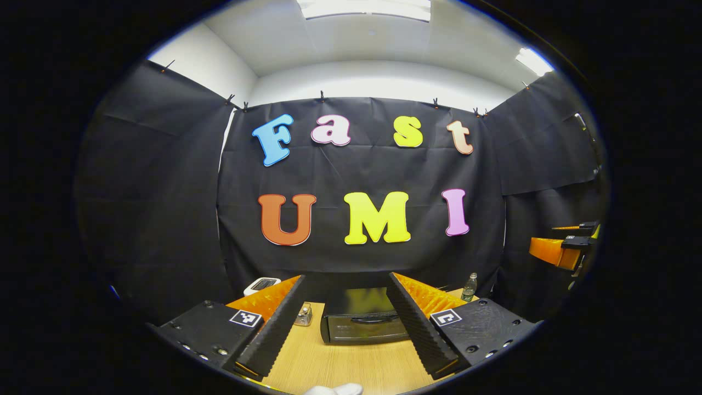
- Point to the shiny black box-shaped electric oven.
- x=362, y=322
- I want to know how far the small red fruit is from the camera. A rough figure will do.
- I can't tell, because I don't see any small red fruit.
